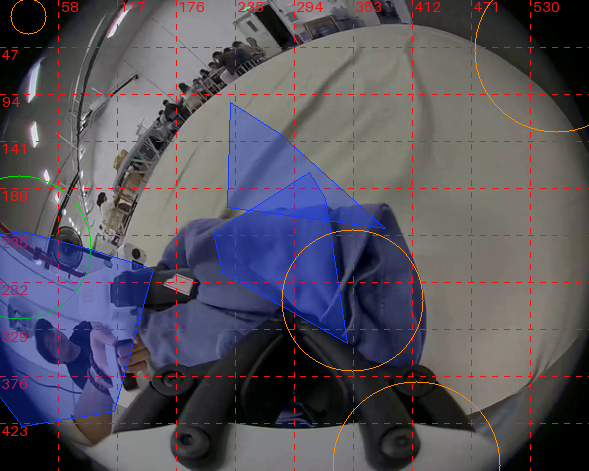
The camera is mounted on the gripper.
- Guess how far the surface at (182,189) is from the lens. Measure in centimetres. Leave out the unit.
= 33.7
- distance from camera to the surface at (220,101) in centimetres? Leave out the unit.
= 62.6
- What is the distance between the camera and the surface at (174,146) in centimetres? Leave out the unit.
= 76.4
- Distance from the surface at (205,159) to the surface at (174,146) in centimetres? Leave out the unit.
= 74.9
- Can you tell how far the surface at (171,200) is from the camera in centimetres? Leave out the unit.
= 36.1
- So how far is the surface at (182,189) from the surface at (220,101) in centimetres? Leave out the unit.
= 61.6
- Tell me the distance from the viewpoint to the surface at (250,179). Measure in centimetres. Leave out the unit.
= 20.8
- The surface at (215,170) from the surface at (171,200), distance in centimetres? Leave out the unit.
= 19.0
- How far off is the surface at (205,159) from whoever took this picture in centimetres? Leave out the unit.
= 32.7
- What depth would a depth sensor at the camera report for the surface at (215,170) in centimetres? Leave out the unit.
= 27.6
